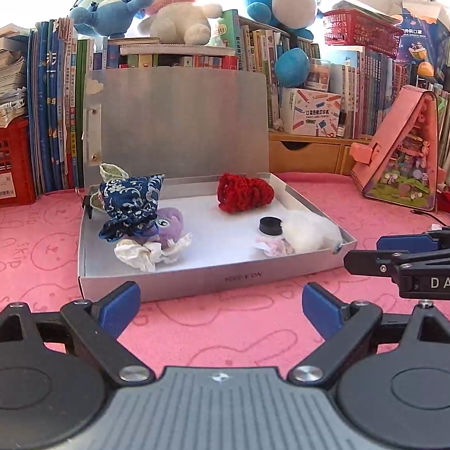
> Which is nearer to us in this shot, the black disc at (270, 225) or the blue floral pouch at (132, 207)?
blue floral pouch
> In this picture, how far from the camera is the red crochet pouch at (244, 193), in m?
0.408
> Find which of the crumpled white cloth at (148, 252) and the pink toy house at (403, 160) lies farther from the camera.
pink toy house
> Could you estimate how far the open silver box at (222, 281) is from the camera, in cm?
26.7
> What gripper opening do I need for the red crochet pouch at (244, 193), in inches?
2.1
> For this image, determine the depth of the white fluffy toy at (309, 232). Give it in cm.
30.3
